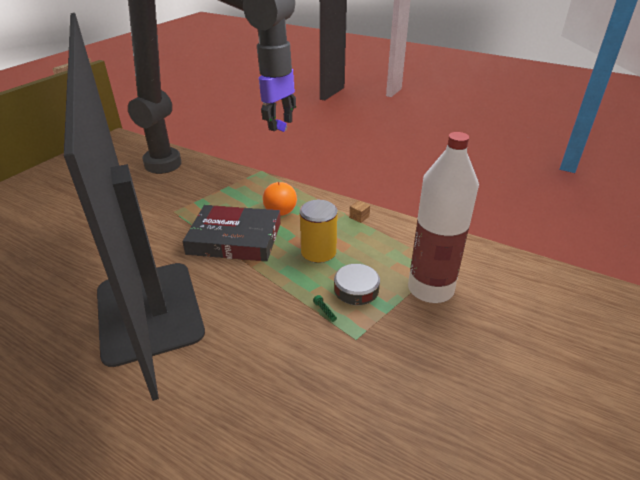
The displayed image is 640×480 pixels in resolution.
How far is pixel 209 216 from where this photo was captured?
41.19 inches

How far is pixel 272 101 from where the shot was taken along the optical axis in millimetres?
1017

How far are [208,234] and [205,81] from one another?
367.1 centimetres

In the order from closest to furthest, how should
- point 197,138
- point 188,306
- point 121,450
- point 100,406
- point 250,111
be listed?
point 121,450 < point 100,406 < point 188,306 < point 197,138 < point 250,111

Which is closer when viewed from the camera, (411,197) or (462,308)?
(462,308)

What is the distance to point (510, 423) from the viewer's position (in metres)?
0.692

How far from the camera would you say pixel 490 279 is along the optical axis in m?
0.938

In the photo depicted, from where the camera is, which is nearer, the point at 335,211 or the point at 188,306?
the point at 188,306

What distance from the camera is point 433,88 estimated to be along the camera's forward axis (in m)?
4.132

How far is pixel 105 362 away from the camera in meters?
0.770

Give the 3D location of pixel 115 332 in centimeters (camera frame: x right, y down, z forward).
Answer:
(-34.9, 15.8, 81.9)

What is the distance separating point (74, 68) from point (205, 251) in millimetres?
474

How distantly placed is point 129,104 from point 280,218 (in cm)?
48.2

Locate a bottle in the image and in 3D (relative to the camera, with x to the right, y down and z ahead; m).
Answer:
(443, 222), at (0.200, -0.028, 0.778)

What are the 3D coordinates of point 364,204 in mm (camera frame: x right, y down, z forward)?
(101, -80, 1089)

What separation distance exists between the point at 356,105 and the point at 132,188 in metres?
3.339

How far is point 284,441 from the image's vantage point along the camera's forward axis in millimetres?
671

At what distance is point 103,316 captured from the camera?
84.9 centimetres

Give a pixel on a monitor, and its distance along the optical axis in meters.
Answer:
(178, 289), 0.903 meters
